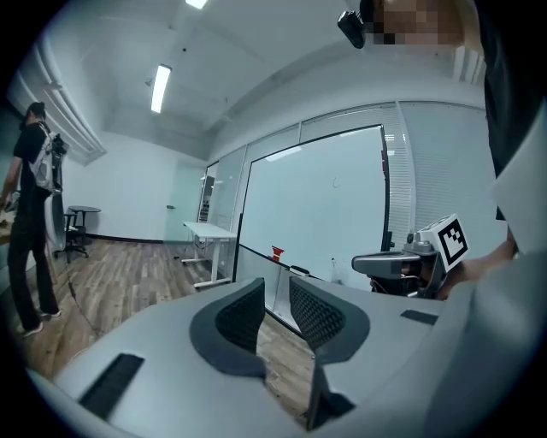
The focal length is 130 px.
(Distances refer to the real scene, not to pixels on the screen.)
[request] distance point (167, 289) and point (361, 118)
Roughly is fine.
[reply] 119 inches.
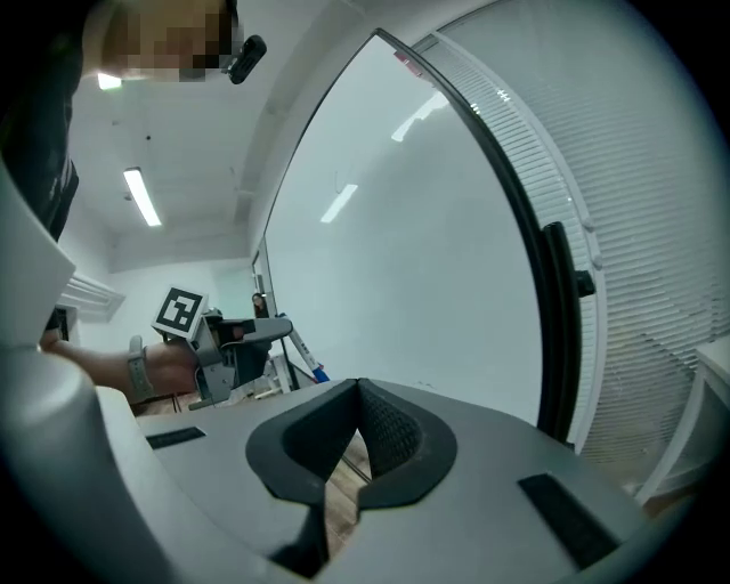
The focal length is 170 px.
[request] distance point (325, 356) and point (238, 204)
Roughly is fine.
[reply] 144 inches.
